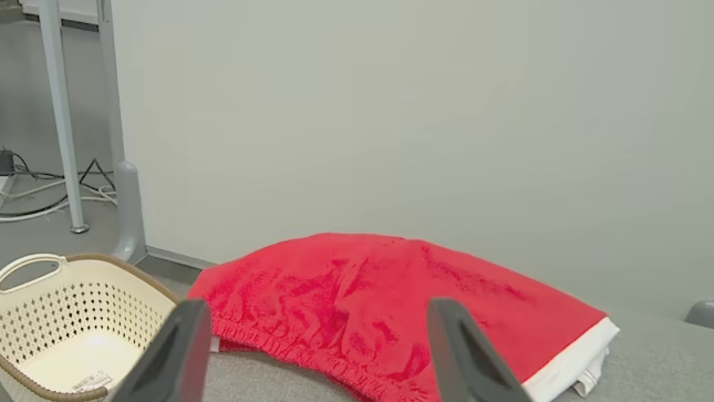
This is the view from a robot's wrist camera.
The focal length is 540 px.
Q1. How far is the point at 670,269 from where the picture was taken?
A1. The camera sees the point at 670,269 at a depth of 0.783 metres.

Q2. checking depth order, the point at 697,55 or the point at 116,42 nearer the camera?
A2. Of the point at 116,42 and the point at 697,55, the one nearer the lens is the point at 697,55.

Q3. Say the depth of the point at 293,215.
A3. The distance from the camera to the point at 293,215 is 0.933 metres.

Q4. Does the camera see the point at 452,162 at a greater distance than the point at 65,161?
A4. No.

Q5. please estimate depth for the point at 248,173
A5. From the viewpoint of this photo, the point at 248,173 is 0.927 metres away.

